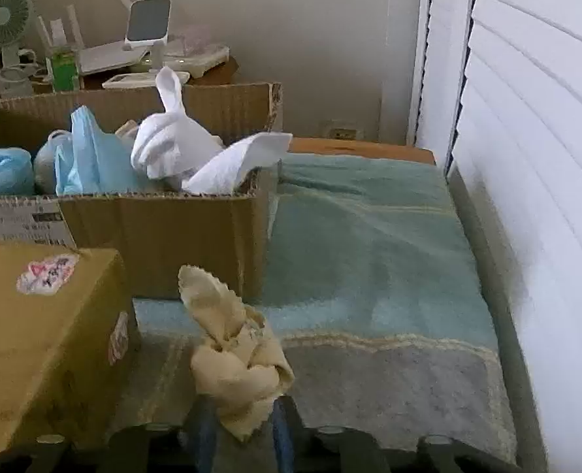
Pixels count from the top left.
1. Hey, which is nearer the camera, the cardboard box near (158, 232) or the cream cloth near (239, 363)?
cream cloth
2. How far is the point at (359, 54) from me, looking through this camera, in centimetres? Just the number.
86.2
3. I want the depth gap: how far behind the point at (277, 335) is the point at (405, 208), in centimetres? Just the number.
10.1
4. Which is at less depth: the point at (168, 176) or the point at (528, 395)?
point at (528, 395)
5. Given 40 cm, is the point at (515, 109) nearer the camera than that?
yep
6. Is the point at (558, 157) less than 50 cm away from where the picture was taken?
yep
